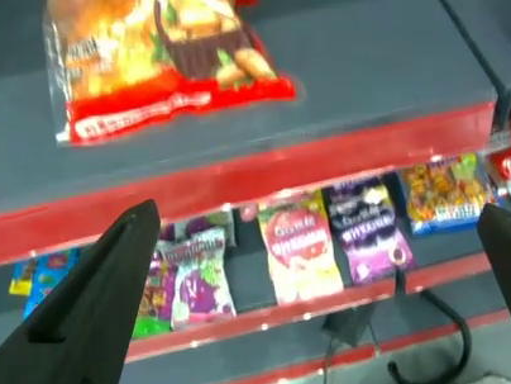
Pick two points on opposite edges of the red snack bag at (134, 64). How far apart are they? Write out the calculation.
Actual size: about 15.7 cm
Endpoints: (52, 74), (260, 49)
Apparent size = sqrt((260 - 52)^2 + (74 - 49)^2) = 209 px
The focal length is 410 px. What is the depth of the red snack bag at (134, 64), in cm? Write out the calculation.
Depth = focal length * actual size / apparent size = 410 * 15.7 / 209 = 30.8 cm
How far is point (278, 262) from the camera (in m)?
0.690
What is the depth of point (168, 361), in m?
1.017
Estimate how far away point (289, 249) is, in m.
0.689
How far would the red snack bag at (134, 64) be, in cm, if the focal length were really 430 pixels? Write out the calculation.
Depth = focal length * actual size / apparent size = 430 * 15.7 / 209 = 32.3 cm
